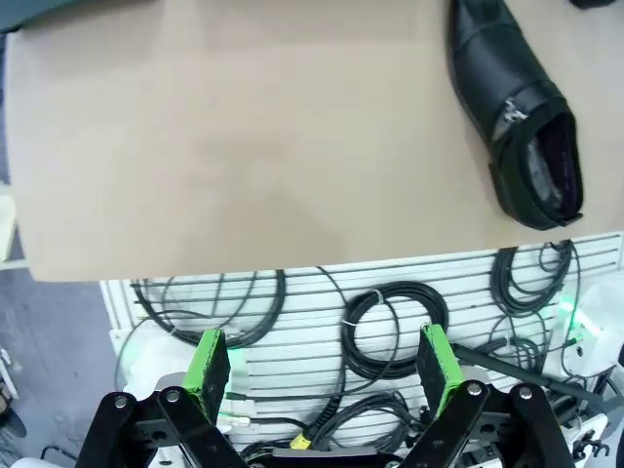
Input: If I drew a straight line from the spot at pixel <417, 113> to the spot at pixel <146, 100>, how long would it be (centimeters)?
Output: 27.8 centimeters
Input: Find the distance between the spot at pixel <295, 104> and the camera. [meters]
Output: 0.326 meters
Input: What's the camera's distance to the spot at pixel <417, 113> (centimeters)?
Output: 33.0 centimeters
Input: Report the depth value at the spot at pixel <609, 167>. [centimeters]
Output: 34.4 centimeters
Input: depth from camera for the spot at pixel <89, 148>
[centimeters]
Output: 32.9 centimeters
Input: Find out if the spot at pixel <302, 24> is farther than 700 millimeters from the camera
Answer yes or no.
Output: no
